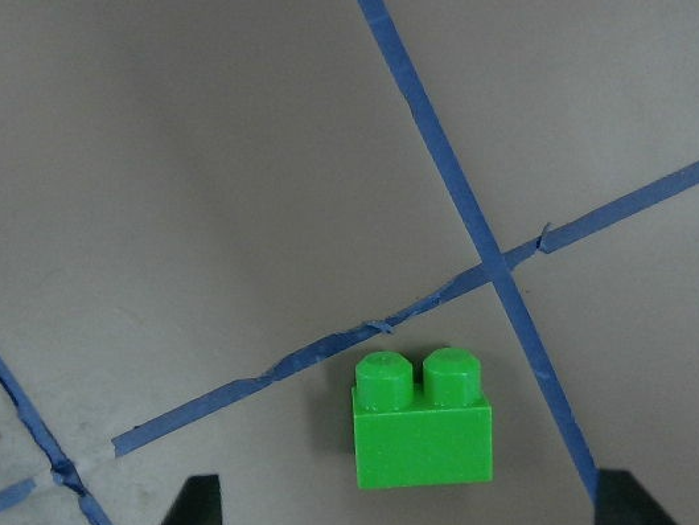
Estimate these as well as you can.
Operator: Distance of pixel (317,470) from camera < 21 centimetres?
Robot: no
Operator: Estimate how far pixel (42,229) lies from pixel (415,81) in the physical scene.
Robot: approx. 18.3 centimetres
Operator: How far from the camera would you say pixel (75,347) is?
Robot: approx. 29.9 centimetres
